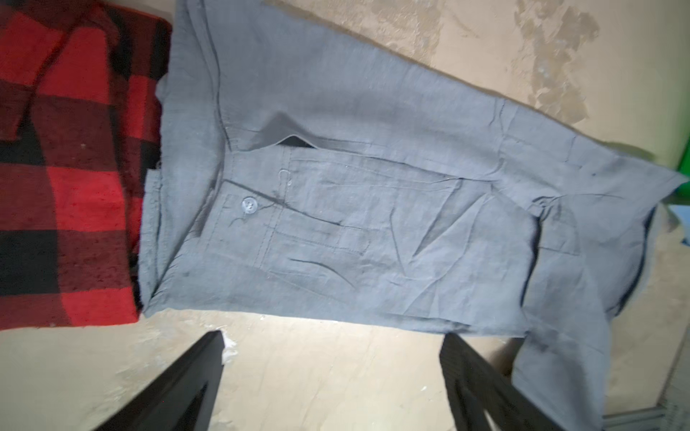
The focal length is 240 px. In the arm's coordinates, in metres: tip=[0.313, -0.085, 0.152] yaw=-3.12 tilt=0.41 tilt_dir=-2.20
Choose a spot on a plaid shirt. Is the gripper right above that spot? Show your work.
Plaid shirt: at (84, 51)
Where the gripper would land: (292, 250)
Offset right in the picture ≈ -0.116 m
Offset up in the picture ≈ 0.127 m
Picture right, in the arm's axes = (cos(yaw), sin(yaw)) = (cos(-3.12), sin(-3.12)) = (-1.000, -0.022)
Picture up, in the arm's axes = (-sin(yaw), cos(yaw)) = (0.022, -1.000)
Move = offset right · picture right + offset up · picture up = -0.116 · (-1.000, -0.022) + 0.127 · (0.022, -1.000) = (0.119, -0.124) m
Goal = tip + move = (0.313, -0.085) + (0.119, -0.124) = (0.432, -0.209) m
Length of the move = √(0.119² + (-0.124)²) = 0.172 m
Lined up (within 0.02 m)? 0.172 ≥ 0.02, so no
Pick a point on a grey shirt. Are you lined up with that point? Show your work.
Grey shirt: at (444, 214)
Where the gripper would land: (292, 250)
Offset right in the picture ≈ 0.163 m
Offset up in the picture ≈ 0.021 m
Picture right, in the arm's axes = (cos(yaw), sin(yaw)) = (cos(-3.12), sin(-3.12)) = (-1.000, -0.022)
Picture up, in the arm's axes = (-sin(yaw), cos(yaw)) = (0.022, -1.000)
Move = offset right · picture right + offset up · picture up = 0.163 · (-1.000, -0.022) + 0.021 · (0.022, -1.000) = (-0.163, -0.025) m
Goal = tip + move = (0.313, -0.085) + (-0.163, -0.025) = (0.150, -0.110) m
Length of the move = √((-0.163)² + (-0.025)²) = 0.165 m
Lined up (within 0.02 m)? 0.165 ≥ 0.02, so no
